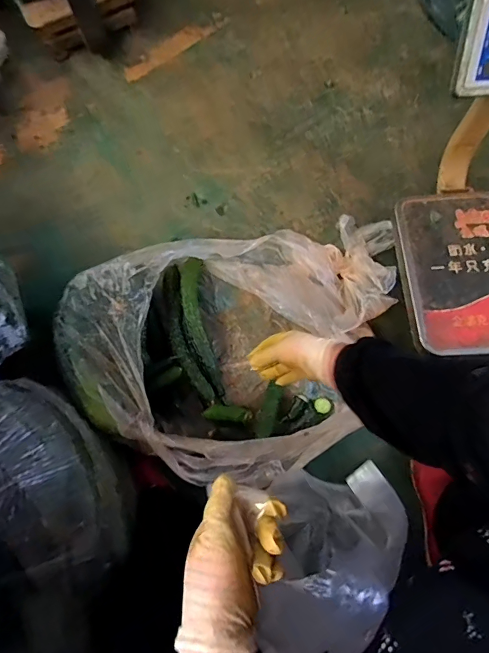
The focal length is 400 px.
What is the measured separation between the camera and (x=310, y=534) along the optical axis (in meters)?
0.622

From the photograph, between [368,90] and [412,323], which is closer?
[412,323]

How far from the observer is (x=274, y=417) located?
741mm

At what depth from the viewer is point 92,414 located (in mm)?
619

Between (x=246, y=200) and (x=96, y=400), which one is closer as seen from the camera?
(x=96, y=400)

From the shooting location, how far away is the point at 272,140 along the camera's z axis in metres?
0.974

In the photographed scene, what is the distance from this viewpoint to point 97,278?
2.288 ft

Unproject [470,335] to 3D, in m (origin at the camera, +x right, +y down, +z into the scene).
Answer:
(0.407, 0.017, 0.722)

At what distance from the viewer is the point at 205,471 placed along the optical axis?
0.658m

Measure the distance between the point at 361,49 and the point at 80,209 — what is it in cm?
87.5

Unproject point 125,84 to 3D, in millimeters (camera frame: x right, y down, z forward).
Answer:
(-314, -641, 1062)

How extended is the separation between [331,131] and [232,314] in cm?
52.5

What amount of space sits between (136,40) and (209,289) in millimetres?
803

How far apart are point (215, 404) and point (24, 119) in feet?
2.976

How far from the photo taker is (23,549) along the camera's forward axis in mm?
433

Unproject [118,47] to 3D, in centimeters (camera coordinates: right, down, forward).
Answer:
(-35.1, -77.6, 111.6)

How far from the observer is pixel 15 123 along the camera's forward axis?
41.22 inches

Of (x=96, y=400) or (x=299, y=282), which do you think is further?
(x=299, y=282)

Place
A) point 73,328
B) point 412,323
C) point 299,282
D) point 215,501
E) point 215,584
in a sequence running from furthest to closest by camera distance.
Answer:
point 299,282 > point 412,323 > point 73,328 > point 215,501 > point 215,584

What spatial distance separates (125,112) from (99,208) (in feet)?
0.939

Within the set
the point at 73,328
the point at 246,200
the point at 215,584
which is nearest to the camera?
the point at 215,584

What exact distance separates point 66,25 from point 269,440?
1.254m

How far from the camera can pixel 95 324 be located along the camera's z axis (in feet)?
2.168
